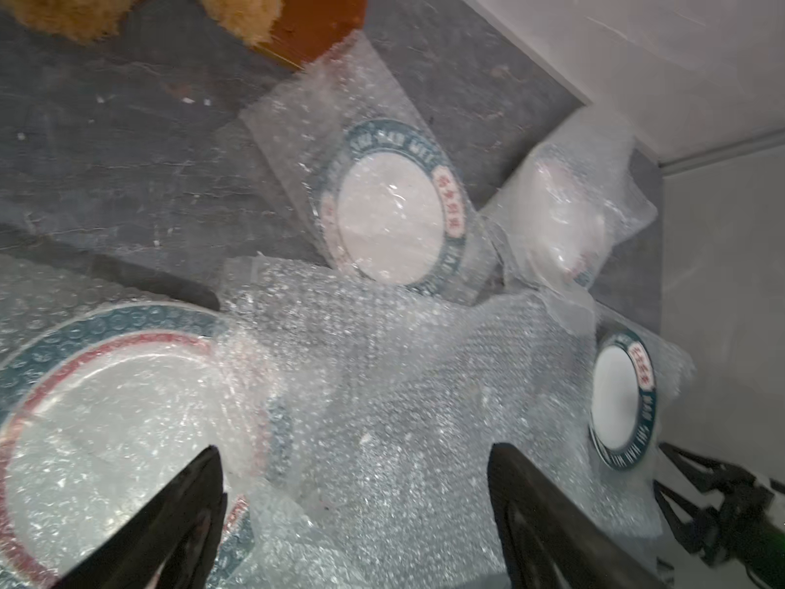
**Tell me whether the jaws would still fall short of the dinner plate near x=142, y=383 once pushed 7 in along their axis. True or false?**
false

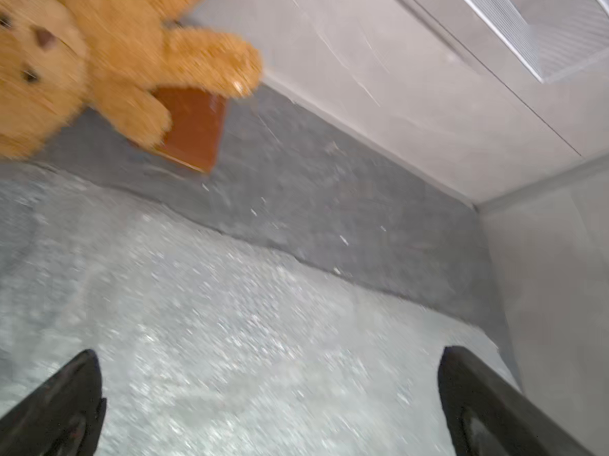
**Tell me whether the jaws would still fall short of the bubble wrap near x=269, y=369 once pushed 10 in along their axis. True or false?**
false

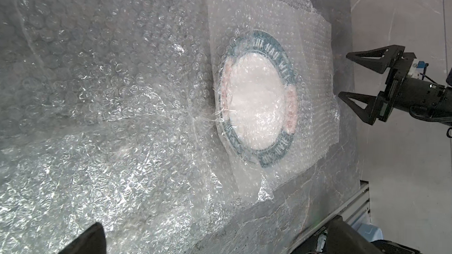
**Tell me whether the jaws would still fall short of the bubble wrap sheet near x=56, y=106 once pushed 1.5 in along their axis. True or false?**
true

